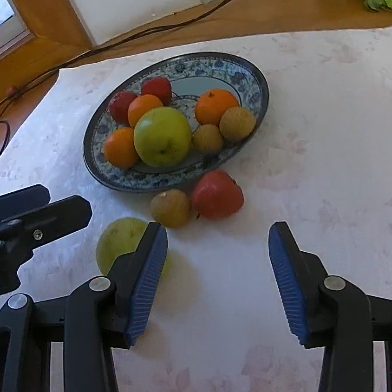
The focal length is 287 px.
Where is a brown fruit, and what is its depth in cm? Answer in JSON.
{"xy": [170, 208], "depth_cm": 17.9}
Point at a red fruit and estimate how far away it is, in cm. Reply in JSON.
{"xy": [217, 195], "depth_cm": 17.2}
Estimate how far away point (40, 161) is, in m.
0.286
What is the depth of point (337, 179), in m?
0.183
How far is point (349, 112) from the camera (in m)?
0.217
